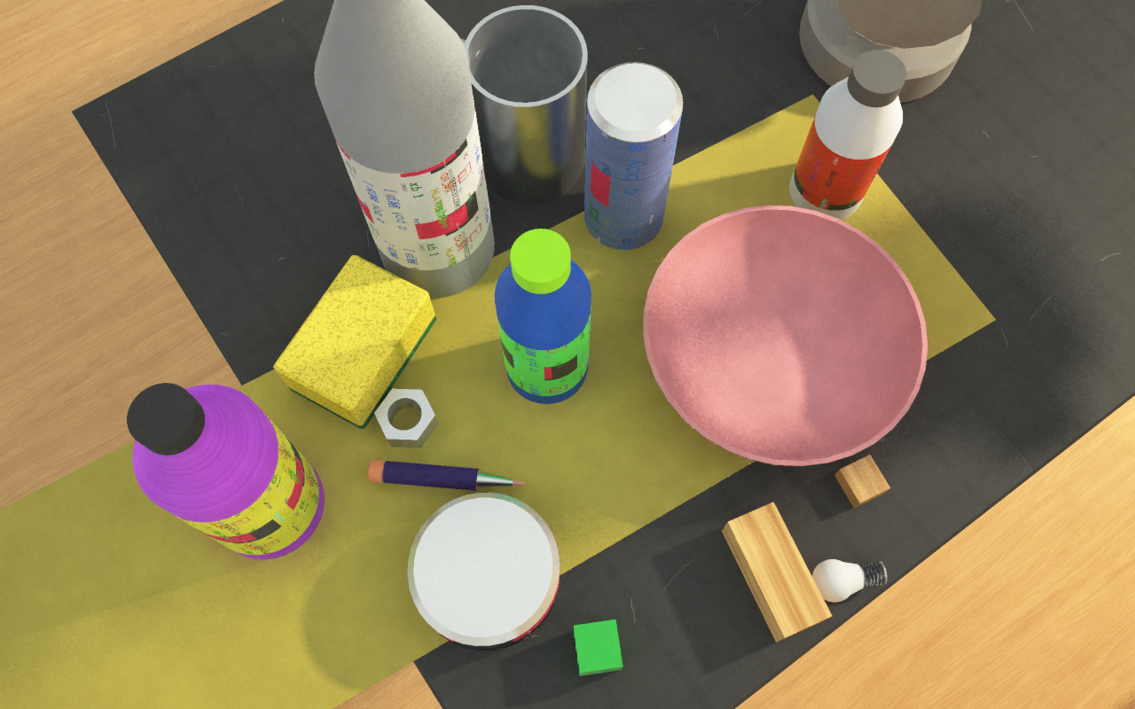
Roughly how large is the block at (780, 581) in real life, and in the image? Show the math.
Real size ≈ 6.9 cm
Edge pixels: (746, 514), (804, 628)
Size in the image = √((804 - 746)² + (628 - 514)²) = 128 px
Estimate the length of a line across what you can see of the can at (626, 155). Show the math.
Real size ≈ 5.0 cm
Edge pixels: (586, 154), (673, 157)
Size in the image = √((673 - 586)² + (157 - 154)²) = 87 px
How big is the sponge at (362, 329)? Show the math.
Real size ≈ 9.2 cm
Edge pixels: (314, 404), (398, 276)
Size in the image = √((398 - 314)² + (404 - 276)²) = 153 px
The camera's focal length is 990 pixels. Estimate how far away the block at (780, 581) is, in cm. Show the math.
Distance from the camera = focal length · real size / size in the image = 990 · 6.9 / 128 = 53.4 cm
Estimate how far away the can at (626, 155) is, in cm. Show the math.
Distance from the camera = focal length · real size / size in the image = 990 · 5.0 / 87 = 56.9 cm
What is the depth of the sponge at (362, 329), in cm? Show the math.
Distance from the camera = focal length · real size / size in the image = 990 · 9.2 / 153 = 59.5 cm
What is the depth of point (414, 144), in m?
0.488
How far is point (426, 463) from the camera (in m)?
0.607
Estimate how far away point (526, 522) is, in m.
0.558
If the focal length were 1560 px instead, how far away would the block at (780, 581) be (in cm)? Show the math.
Distance from the camera = focal length · real size / size in the image = 1560 · 6.9 / 128 = 84.1 cm
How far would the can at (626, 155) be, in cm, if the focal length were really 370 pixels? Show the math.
Distance from the camera = focal length · real size / size in the image = 370 · 5.0 / 87 = 21.3 cm
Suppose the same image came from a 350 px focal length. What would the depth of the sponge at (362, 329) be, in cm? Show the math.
Distance from the camera = focal length · real size / size in the image = 350 · 9.2 / 153 = 21.0 cm
